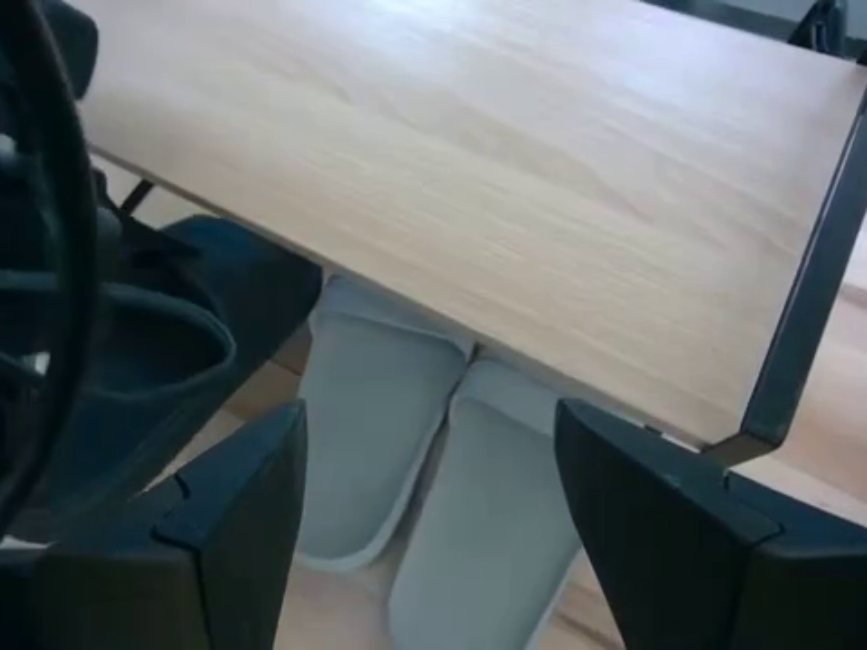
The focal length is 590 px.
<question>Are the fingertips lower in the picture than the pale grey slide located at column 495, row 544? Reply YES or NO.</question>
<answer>NO.</answer>
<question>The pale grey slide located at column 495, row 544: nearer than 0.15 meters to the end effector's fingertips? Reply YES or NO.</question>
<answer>NO.</answer>
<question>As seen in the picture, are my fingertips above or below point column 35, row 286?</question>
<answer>Below.</answer>
